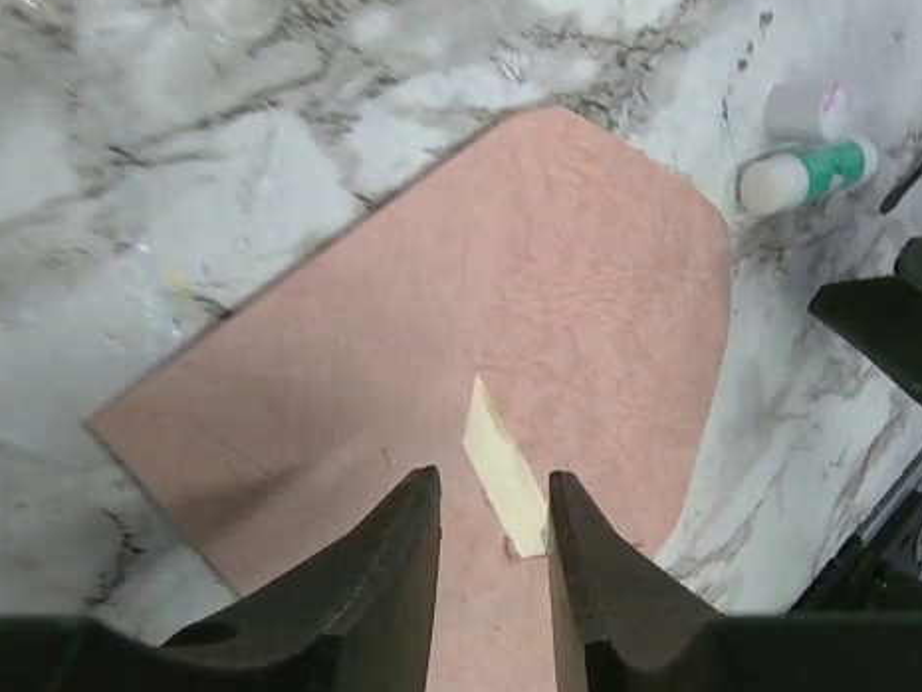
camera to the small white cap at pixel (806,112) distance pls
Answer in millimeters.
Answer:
263 mm.
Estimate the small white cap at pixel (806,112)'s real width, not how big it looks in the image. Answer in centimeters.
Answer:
1.9 cm.
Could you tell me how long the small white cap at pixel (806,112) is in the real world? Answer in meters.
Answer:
0.027 m.
